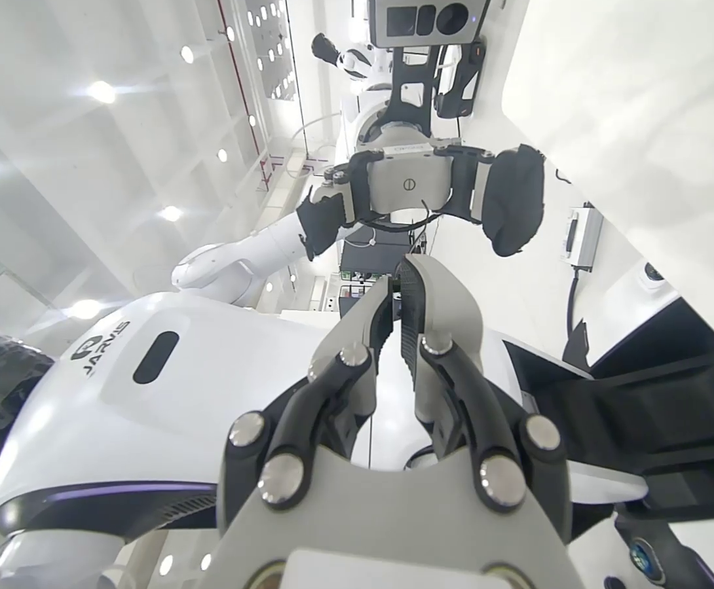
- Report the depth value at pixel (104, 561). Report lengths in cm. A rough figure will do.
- Looks like 37 cm.
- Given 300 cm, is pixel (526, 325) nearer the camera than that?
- Yes
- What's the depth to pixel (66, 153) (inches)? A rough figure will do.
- Approximately 156 in.
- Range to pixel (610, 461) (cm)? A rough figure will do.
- Pixel (610, 461) sits about 50 cm away.
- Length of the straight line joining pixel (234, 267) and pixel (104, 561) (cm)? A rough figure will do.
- roughly 40 cm
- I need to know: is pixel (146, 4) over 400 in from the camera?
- No
